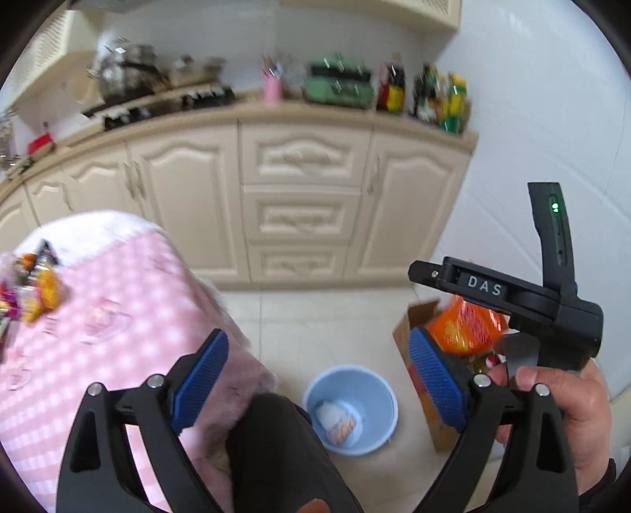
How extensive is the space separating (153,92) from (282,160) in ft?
2.170

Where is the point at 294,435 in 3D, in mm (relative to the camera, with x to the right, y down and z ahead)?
(-30, 222, 257)

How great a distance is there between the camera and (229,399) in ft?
0.679

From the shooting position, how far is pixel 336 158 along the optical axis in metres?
0.721

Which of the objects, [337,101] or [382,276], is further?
[382,276]

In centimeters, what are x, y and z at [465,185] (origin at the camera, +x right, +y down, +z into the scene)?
(58.3, -30.9, 79.1)

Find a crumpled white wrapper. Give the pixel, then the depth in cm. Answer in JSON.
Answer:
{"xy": [338, 422], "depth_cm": 66.5}

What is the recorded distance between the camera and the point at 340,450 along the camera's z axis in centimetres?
44.8

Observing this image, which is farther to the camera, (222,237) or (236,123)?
(222,237)

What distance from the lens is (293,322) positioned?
3.355 feet

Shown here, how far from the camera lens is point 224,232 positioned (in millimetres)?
853

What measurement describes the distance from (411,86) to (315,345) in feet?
3.970

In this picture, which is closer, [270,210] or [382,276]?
[270,210]

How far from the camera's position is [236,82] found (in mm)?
904

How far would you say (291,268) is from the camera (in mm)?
1022

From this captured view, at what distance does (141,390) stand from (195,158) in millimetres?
768

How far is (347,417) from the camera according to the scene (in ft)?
2.231

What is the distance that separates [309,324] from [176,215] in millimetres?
701
